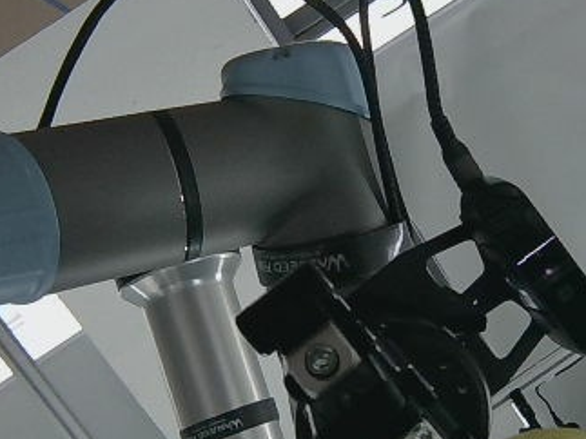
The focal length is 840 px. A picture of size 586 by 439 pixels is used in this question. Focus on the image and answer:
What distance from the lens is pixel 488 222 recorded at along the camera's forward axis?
336mm

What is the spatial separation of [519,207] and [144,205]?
0.175m

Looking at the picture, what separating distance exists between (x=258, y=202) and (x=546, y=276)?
0.520ft

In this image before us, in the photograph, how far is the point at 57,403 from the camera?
1389 millimetres

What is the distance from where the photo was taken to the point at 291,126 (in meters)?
0.436

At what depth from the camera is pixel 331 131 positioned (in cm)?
44.1

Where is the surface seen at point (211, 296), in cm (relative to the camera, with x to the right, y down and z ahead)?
(-6.0, 5.7, 63.1)

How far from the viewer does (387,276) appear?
1.144 feet

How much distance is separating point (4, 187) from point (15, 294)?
49mm

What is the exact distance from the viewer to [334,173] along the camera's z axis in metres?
0.437

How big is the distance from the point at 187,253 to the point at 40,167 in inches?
3.17

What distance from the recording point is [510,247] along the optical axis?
0.331 meters

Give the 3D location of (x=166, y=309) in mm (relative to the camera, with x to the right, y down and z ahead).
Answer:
(-92, 66, 631)

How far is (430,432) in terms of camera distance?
23.4 cm

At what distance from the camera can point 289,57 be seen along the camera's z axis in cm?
44.8

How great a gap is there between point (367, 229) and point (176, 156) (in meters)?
0.102

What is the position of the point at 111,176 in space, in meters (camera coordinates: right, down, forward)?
(-0.082, -0.019, 0.400)
